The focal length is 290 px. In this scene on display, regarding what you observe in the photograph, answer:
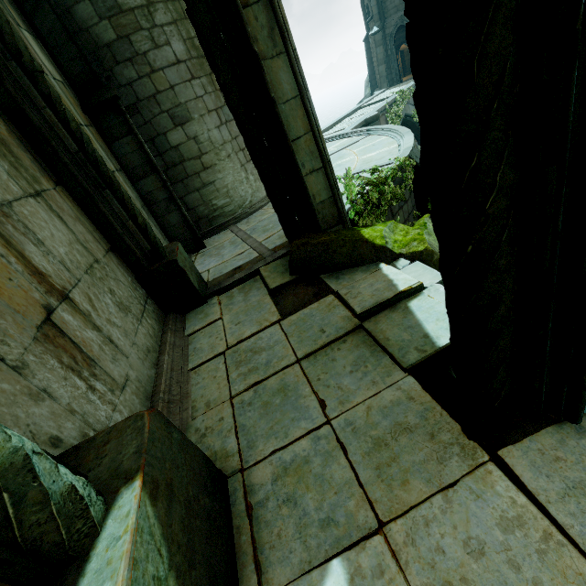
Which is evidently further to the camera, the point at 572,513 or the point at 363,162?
the point at 363,162

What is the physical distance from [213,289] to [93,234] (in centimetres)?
190

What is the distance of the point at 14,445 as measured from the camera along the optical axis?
113 centimetres

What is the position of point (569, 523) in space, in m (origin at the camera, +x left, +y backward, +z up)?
(-1.41, -1.50, -1.18)

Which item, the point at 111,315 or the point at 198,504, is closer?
the point at 198,504

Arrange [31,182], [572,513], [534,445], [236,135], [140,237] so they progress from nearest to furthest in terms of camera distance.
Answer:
[572,513] → [534,445] → [31,182] → [140,237] → [236,135]

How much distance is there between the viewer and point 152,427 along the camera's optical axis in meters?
1.77

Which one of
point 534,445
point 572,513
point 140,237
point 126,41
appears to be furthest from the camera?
point 126,41

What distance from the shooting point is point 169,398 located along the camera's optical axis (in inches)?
127

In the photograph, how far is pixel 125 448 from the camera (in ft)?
5.47

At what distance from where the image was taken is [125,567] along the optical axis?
3.80ft

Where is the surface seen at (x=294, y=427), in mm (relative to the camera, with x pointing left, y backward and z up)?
(-12, -2518, -1153)

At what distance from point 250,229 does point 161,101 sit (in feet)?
12.4

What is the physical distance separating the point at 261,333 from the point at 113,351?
162cm

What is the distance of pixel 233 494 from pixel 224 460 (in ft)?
1.04

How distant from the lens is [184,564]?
1451 mm

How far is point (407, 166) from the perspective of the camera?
6684 mm

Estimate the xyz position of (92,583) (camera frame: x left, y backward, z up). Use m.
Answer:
(0.79, -1.15, -1.14)

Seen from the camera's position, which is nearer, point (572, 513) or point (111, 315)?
point (572, 513)

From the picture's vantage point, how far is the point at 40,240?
2.83 m

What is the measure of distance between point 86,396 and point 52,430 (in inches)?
17.2

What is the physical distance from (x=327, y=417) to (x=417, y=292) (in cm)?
167

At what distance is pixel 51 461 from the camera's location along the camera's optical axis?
1.26 m
